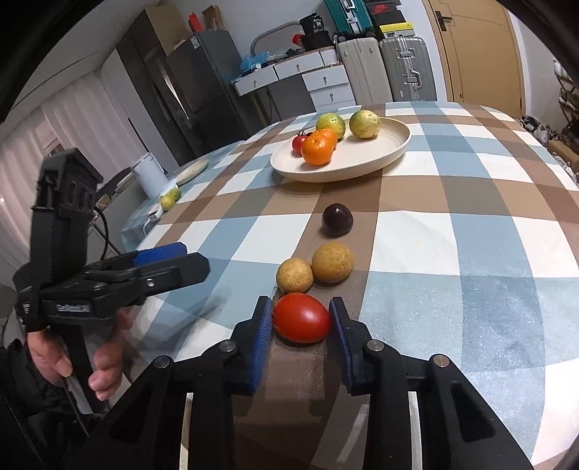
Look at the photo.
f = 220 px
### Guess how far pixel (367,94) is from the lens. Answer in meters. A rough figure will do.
1.34 m from the camera.

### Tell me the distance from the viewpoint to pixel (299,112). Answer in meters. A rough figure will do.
Approximately 2.07 m.

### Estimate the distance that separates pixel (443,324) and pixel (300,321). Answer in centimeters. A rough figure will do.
approx 8 cm

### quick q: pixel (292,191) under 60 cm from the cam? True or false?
true

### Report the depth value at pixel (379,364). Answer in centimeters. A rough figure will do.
7 cm from the camera.

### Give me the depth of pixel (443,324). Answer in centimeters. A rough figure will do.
About 11 cm from the camera.

